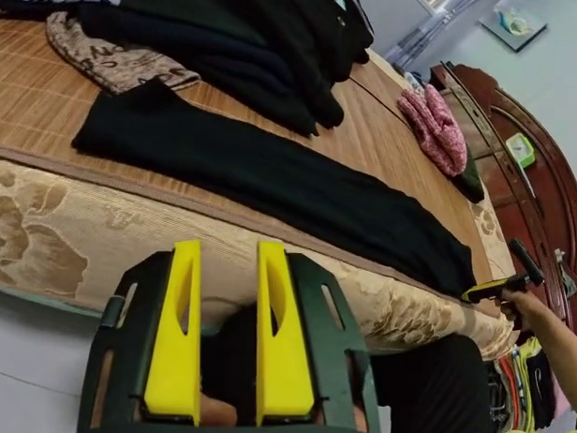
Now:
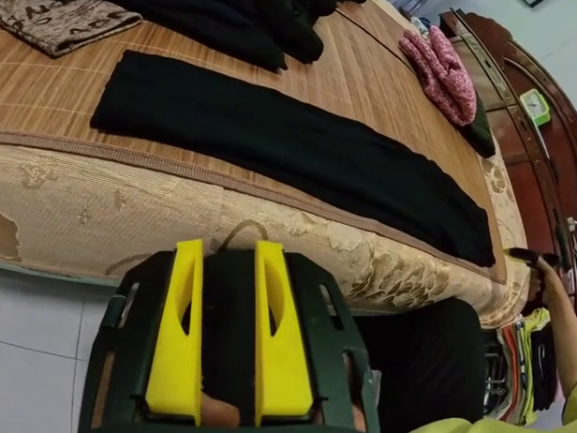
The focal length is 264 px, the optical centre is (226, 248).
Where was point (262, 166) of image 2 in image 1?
[309, 223]
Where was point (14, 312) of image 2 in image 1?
[25, 347]
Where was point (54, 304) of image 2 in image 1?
[68, 342]
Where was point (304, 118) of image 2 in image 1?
[334, 180]
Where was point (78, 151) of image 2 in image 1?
[163, 199]
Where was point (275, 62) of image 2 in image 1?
[308, 128]
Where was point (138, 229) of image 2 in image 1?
[210, 274]
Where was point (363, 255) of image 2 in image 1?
[385, 297]
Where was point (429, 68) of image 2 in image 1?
[425, 125]
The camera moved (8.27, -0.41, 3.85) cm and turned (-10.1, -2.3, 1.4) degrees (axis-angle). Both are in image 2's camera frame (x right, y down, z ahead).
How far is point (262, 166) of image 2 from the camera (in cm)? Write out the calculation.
Match in image 1: (309, 223)
Lens distortion: small
Without the rotation = (309, 223) rotated by (10.1, 2.3, -1.4) degrees = (323, 172)
Shift in x = 323 - 262 = 61 px
Pixels from centre = 323 - 226 = 97 px
Depth = (focal length * move right - pixels from centre * move ahead) / shift = (264 * 8.27 - 97 * 3.85) / 61 = (2183.28 - 373.45) / 61 = 1809.83 / 61 = 29.7 cm
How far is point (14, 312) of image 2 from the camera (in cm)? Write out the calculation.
Match in image 1: (25, 347)
Lens distortion: too large to triangulate
Depth by eye ~ 62.3 cm
